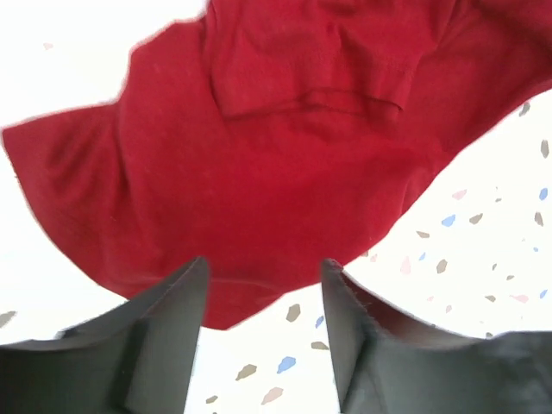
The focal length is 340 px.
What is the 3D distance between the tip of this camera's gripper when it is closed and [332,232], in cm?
10.8

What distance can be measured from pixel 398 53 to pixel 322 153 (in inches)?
3.80

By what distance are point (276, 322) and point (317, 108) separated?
0.16 meters

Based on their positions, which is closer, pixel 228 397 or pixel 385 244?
pixel 228 397

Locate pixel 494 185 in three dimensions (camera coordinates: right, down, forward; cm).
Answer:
(20.4, -2.3, 31.8)

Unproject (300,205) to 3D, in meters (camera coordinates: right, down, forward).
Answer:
(0.014, -0.003, 0.242)

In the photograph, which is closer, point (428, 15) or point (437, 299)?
point (428, 15)

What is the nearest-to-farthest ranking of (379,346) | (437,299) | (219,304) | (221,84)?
(379,346) → (221,84) → (219,304) → (437,299)

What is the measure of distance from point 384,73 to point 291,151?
9.0 centimetres

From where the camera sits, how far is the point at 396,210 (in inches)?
10.17

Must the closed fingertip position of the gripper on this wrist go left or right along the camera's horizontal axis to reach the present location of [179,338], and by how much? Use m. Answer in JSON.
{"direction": "left", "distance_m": 0.024}

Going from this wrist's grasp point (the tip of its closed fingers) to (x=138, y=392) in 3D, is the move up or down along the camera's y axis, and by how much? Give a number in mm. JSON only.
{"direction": "down", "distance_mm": 17}

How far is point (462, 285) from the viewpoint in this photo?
314 mm

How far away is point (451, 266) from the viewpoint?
12.17 inches

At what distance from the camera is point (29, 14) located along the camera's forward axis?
202mm

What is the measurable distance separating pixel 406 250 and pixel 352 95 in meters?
0.14

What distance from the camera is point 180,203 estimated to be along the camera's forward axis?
0.736 ft

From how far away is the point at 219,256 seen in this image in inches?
9.24

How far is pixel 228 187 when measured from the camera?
0.23 m

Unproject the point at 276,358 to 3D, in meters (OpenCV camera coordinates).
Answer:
(-0.004, 0.117, 0.263)

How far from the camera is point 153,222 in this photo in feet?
0.72

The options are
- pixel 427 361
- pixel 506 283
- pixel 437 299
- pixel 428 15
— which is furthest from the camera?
pixel 506 283

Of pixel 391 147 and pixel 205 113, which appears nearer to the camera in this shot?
pixel 205 113

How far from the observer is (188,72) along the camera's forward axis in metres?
0.22

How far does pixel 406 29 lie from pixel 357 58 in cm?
5.4

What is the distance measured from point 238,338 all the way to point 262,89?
182 millimetres

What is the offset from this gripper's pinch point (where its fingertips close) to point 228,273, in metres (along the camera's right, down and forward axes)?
(-0.029, 0.021, 0.088)
